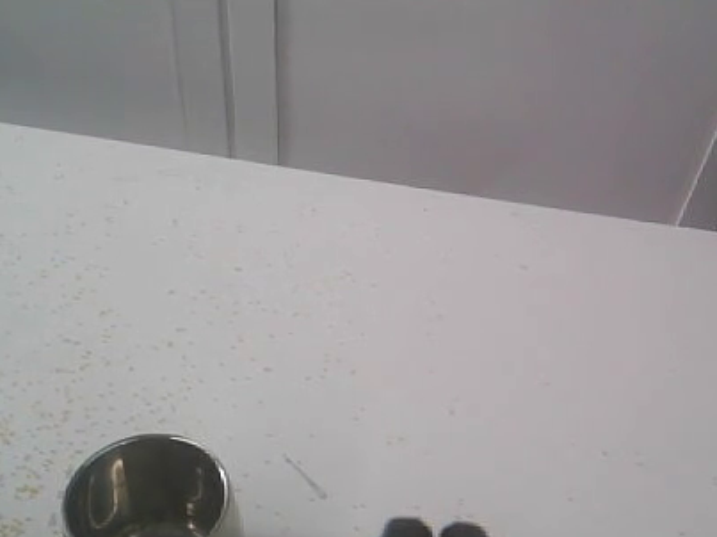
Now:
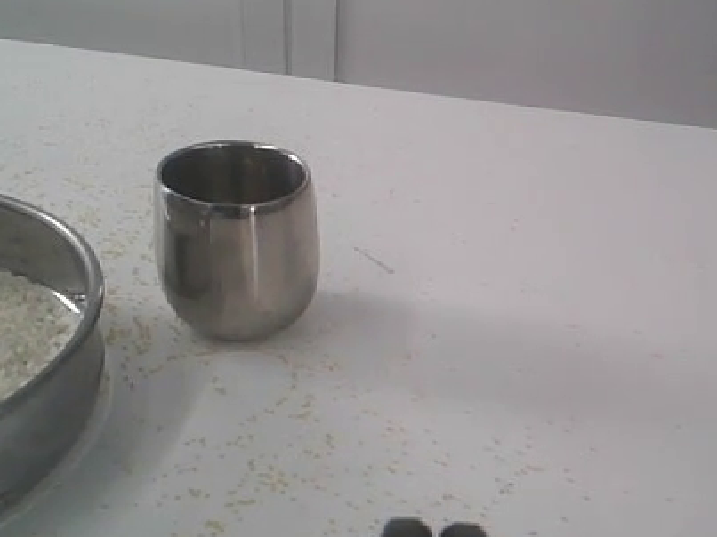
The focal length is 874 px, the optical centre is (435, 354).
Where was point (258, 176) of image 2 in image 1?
[175, 462]
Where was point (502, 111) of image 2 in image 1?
[447, 207]
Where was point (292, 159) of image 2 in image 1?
[209, 457]
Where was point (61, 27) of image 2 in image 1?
out of view
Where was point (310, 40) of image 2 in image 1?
[245, 22]
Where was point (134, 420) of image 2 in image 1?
out of view
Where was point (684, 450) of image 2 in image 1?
out of view
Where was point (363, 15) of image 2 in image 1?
out of view
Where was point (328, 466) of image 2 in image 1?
out of view
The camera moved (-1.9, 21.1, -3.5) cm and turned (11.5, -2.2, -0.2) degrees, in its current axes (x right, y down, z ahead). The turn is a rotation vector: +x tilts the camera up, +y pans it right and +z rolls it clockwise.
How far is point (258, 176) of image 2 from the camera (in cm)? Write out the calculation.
In image 1: (175, 462)
Lens distortion: small
Corrected for the turn = (175, 462) rotated by (-11.5, 2.2, 0.2) degrees = (199, 644)
Parallax in y = 644 - 176 = 468 px
Pixels from centre = 644 - 354 = 290 px
Depth = (focal length · move down - pixels from centre · move ahead) / parallax = (874 · 21.1 - 290 · (-3.5)) / 468 = (18441.4 - (-1015)) / 468 = 19456.4 / 468 = 41.6 cm
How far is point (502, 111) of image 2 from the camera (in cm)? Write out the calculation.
In image 1: (447, 207)
Lens distortion: small
Corrected for the turn = (447, 207) rotated by (-11.5, 2.2, 0.2) degrees = (481, 384)
Parallax in y = 384 - 111 = 273 px
Pixels from centre = 384 - 354 = 30 px
Depth = (focal length · move down - pixels from centre · move ahead) / parallax = (874 · 21.1 - 30 · (-3.5)) / 273 = (18441.4 - (-105)) / 273 = 18546.4 / 273 = 67.9 cm
